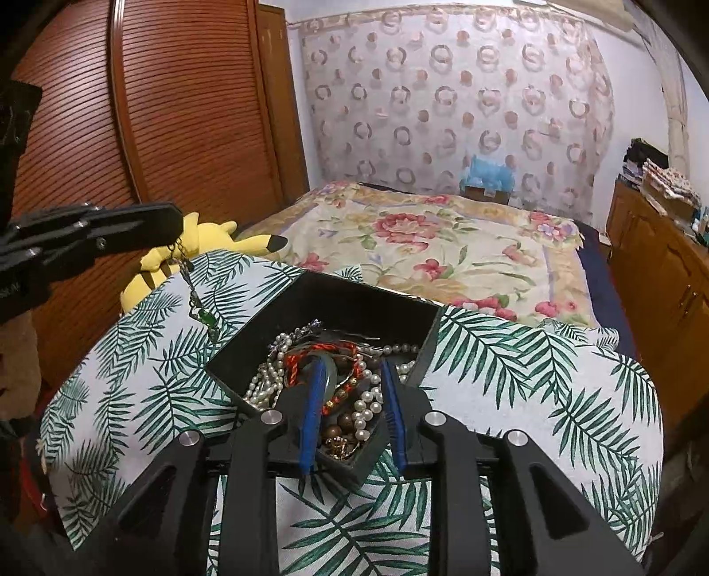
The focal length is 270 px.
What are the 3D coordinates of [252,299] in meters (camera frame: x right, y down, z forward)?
(-0.122, 0.000, 0.316)

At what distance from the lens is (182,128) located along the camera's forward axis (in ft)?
2.384

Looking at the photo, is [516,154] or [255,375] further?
[516,154]

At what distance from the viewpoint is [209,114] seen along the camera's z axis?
0.806m

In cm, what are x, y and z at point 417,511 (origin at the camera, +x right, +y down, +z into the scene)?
(4.0, 13.5, 13.0)

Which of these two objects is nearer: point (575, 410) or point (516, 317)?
point (575, 410)

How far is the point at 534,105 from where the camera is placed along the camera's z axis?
44.37 inches

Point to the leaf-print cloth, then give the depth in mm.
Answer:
(532, 377), 189 mm

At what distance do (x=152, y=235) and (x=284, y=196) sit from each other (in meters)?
1.399

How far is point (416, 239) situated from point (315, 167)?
1.650 meters

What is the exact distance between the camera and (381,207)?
4.033 feet

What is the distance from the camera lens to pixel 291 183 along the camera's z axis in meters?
1.456

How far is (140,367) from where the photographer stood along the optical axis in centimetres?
24.6

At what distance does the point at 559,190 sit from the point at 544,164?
206mm

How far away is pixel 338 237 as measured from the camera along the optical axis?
102.4cm

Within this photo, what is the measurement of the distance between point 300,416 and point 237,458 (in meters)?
0.028

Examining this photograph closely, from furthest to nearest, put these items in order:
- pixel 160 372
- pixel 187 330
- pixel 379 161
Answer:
1. pixel 379 161
2. pixel 187 330
3. pixel 160 372

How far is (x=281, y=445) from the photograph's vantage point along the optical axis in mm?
70

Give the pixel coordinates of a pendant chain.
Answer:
(195, 292)
